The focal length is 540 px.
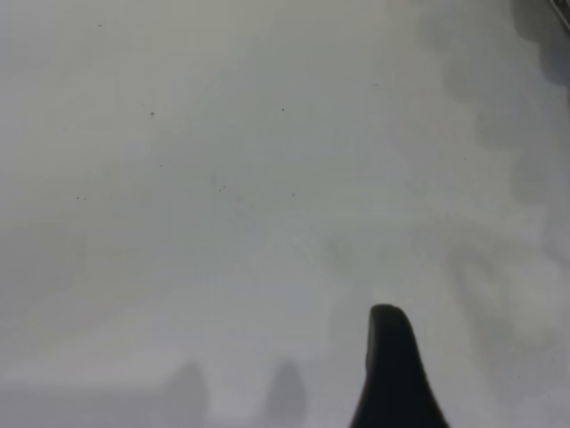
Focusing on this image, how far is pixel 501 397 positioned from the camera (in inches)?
11.17

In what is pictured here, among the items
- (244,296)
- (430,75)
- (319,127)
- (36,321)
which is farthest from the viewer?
(430,75)

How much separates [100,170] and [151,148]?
0.027 meters

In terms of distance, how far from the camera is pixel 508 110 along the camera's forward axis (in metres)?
0.362

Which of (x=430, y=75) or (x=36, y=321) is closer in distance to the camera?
(x=36, y=321)

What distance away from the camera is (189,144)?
0.273m

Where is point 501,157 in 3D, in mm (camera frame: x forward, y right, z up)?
(344, 132, 40)

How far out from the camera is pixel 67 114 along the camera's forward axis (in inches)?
10.14

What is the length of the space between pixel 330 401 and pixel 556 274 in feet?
0.542

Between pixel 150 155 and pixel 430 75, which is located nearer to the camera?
pixel 150 155

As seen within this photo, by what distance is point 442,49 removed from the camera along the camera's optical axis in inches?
14.20

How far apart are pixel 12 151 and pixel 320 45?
17.9 cm

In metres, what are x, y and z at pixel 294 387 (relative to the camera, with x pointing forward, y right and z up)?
(0.248, 0.001, -0.076)

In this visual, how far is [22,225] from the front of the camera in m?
0.233

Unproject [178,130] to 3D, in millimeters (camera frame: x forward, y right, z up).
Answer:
(274, -56, 45)

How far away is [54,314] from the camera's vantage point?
0.226 meters

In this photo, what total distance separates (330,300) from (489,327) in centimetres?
9.3

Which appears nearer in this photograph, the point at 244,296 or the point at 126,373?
the point at 126,373

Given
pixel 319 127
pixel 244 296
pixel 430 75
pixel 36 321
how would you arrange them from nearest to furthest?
pixel 36 321, pixel 244 296, pixel 319 127, pixel 430 75

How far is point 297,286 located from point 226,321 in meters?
0.039

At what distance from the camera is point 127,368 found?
0.746ft

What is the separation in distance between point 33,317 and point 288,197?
0.423ft

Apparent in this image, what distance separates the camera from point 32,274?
22.8 centimetres
